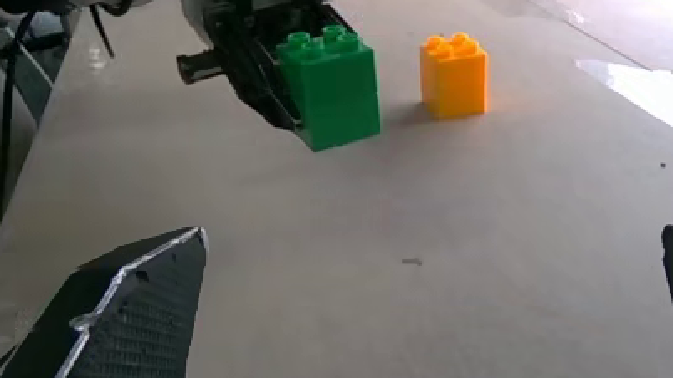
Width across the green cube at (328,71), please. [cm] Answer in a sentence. The real width of the green cube at (328,71) is roughly 3.3 cm.
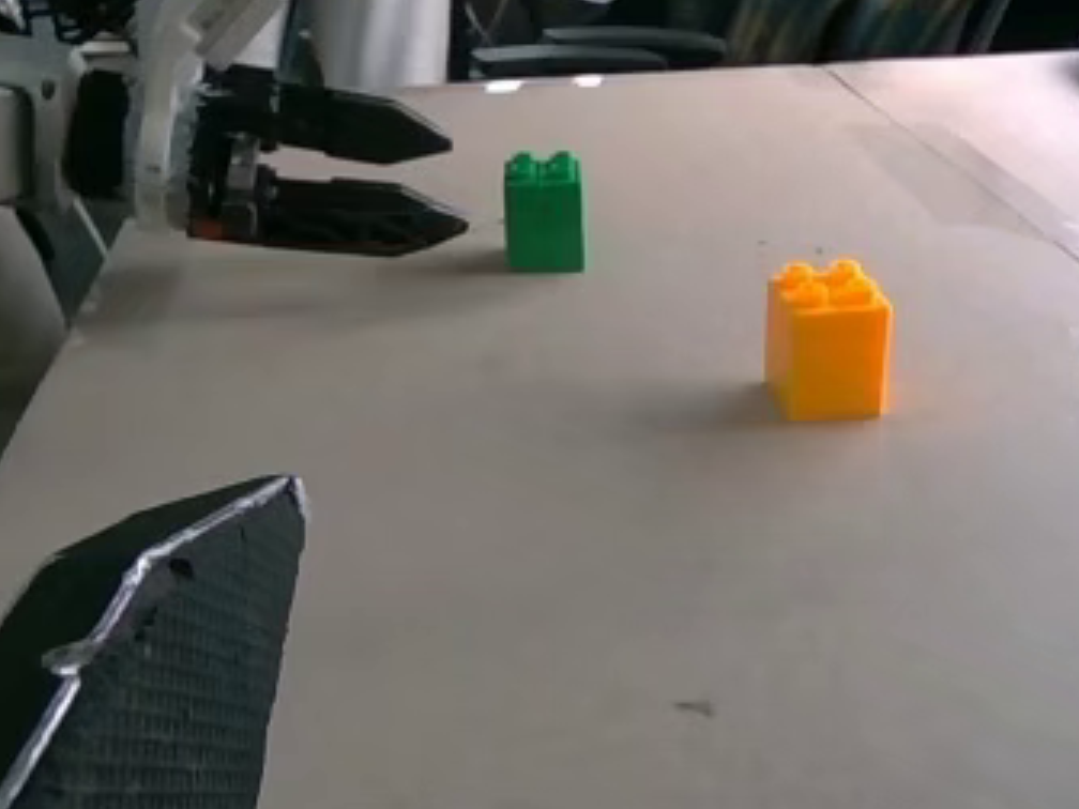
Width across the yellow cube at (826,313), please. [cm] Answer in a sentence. The real width of the yellow cube at (826,313) is roughly 3.6 cm.
